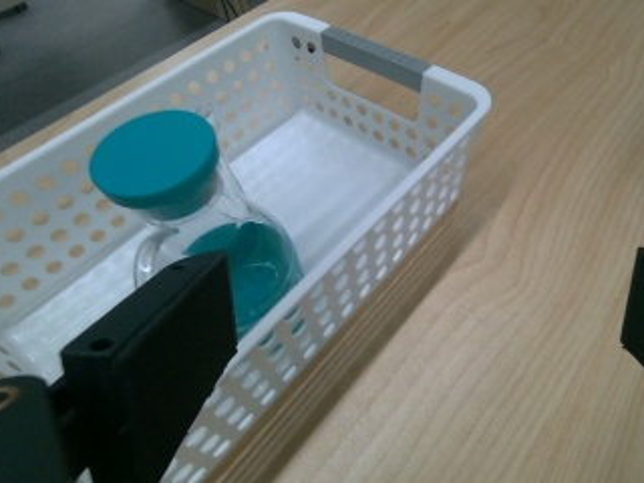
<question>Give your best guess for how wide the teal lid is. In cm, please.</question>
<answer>Approx. 4.2cm.</answer>
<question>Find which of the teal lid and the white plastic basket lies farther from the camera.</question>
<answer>The white plastic basket.</answer>
